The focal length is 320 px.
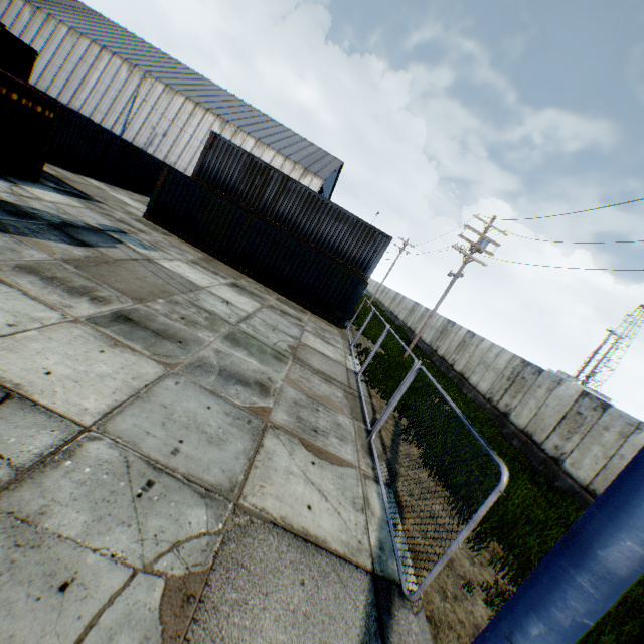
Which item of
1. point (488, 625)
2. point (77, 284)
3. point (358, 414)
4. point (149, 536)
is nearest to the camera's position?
point (488, 625)

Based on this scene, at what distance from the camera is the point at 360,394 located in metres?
9.98

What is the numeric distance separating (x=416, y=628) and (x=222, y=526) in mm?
2548

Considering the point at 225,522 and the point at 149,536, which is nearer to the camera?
the point at 149,536

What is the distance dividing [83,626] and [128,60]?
5694 centimetres

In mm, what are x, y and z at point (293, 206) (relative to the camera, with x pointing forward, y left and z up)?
(19234, 1713, 6882)

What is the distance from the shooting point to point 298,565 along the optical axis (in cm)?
369

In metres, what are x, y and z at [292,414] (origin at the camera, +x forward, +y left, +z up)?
(6.71, 0.62, -1.92)

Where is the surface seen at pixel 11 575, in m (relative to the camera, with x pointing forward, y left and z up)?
(2.40, 2.31, -1.88)

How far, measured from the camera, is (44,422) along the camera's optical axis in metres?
3.64

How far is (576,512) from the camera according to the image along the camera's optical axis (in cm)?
1002

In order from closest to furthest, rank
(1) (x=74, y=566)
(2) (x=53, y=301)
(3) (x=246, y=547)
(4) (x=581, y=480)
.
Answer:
(1) (x=74, y=566) < (3) (x=246, y=547) < (2) (x=53, y=301) < (4) (x=581, y=480)

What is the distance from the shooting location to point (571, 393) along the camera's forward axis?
521 inches

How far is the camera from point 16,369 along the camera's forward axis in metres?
4.08

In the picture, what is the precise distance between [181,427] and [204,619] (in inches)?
95.1

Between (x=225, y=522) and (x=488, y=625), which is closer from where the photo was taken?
(x=488, y=625)

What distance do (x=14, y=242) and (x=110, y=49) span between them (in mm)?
50820

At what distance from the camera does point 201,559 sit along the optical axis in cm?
319

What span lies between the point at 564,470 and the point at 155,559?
14139 mm

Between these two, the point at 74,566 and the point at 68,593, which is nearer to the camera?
the point at 68,593

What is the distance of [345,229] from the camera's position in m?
19.4

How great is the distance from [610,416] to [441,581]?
10.6m

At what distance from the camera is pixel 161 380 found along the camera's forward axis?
543 centimetres
